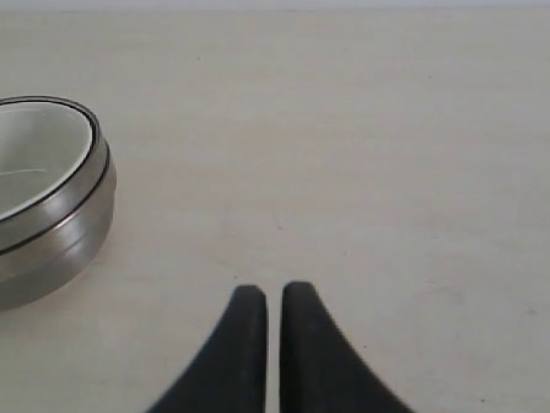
Question: I'm trying to figure out how much farther back point (469, 48) is than point (400, 251). Any idea (centimeters)? Digits only.
Answer: 20.6

Question: Distance of point (357, 331) from the lens (centimeters)? Digits only.
Answer: 33.0

Question: How far away does point (59, 28) sit from the point where this was shot (centimeters)? Digits only.
Answer: 70.8

Question: Checking: how far is point (27, 240) from my camera right now (centimeters)? Digits only.
Answer: 30.9

